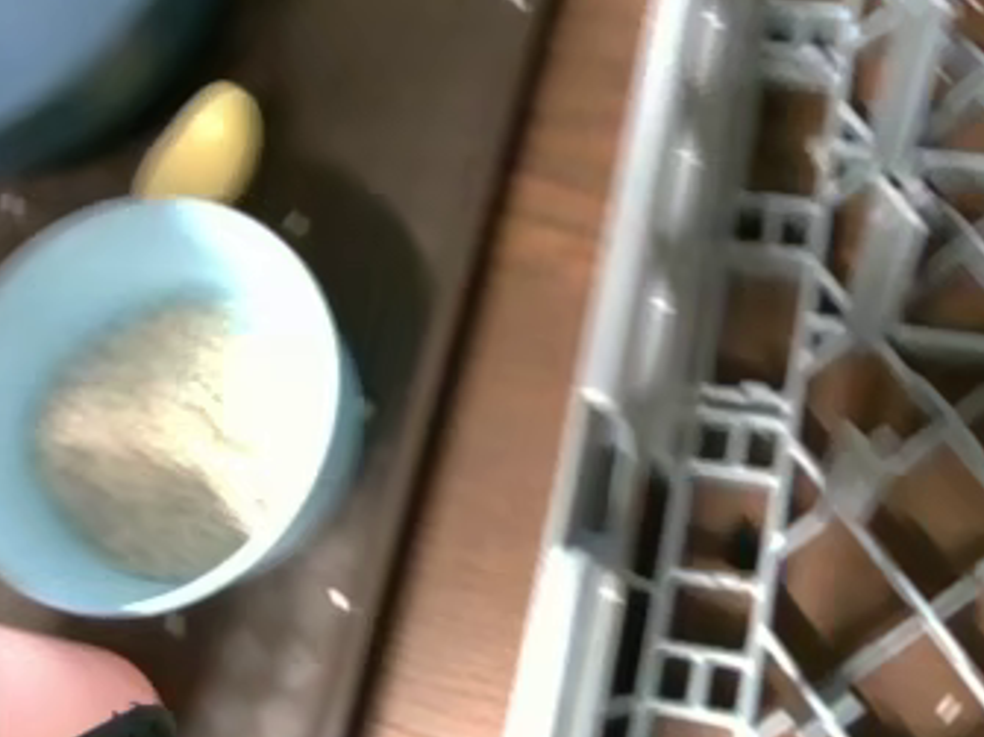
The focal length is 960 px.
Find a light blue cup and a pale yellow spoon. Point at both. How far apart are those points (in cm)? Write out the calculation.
Light blue cup: at (133, 253), depth ~ 28.5 cm
Pale yellow spoon: at (198, 162), depth ~ 31.7 cm
Difference across the image ~ 3.7 cm
Depth difference = 31.7 - 28.5 = 3.2 cm
Total distance = sqrt(difference across the image**2 + depth difference**2) = sqrt(3.7**2 + 3.2**2) = 4.9 cm
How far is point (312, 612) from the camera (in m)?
0.290
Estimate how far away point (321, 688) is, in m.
0.285
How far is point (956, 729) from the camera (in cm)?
26.0
